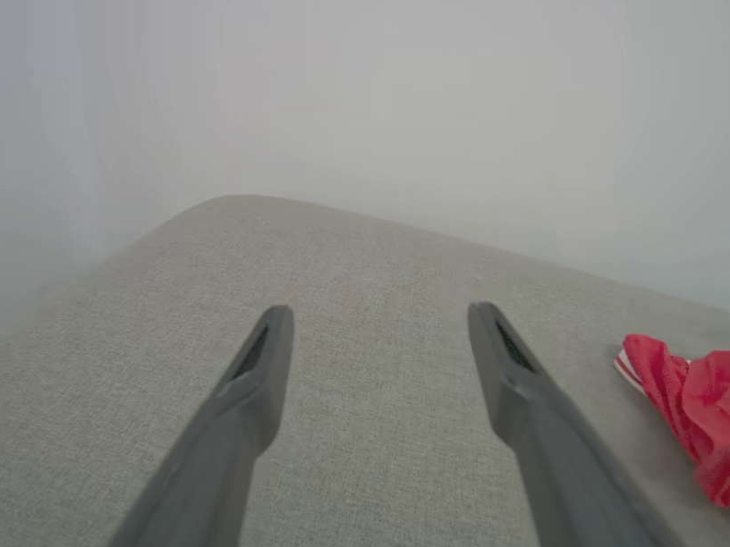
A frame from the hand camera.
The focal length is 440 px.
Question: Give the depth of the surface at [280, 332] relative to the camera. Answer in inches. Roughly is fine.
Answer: The depth of the surface at [280, 332] is 4 inches.

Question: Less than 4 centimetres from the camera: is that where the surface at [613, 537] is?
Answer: no

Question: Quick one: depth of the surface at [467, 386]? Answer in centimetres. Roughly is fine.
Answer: From where the picture was taken, the surface at [467, 386] is about 30 centimetres away.

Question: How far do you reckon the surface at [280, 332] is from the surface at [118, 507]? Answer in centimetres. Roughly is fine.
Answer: distance from the surface at [280, 332] to the surface at [118, 507] is roughly 18 centimetres

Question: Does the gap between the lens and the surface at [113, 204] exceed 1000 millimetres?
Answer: no

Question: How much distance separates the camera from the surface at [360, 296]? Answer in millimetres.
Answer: The surface at [360, 296] has a depth from the camera of 369 millimetres.

